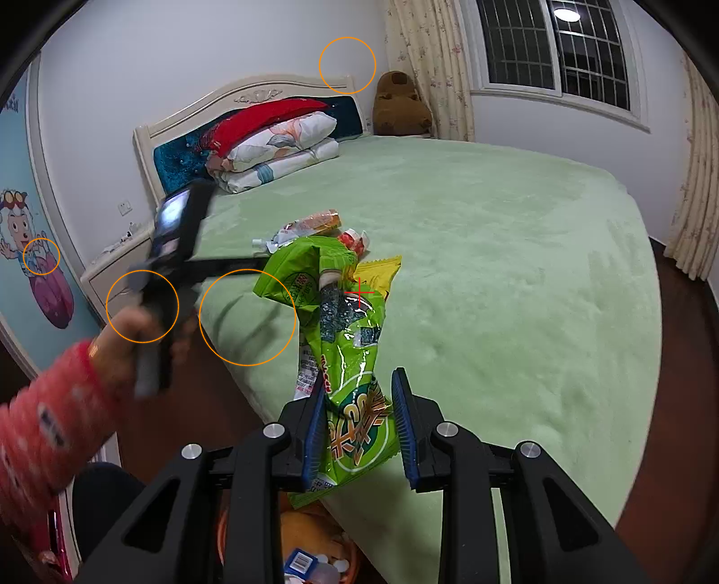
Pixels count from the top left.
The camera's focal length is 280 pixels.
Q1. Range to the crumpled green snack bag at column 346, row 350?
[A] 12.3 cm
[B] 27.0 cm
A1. A

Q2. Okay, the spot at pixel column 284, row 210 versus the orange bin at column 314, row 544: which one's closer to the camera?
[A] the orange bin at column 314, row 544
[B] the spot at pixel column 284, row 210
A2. A

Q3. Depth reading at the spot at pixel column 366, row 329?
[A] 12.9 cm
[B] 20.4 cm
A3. A

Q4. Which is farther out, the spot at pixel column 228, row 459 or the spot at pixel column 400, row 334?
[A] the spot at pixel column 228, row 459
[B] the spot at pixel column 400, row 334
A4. B

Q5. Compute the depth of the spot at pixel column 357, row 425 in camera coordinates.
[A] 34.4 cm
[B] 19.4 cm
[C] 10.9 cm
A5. C

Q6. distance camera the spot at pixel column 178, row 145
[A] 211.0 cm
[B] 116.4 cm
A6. B

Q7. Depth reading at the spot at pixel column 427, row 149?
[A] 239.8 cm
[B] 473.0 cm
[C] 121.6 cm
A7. C

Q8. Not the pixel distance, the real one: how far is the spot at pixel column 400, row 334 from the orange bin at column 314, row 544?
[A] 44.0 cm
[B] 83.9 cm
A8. A

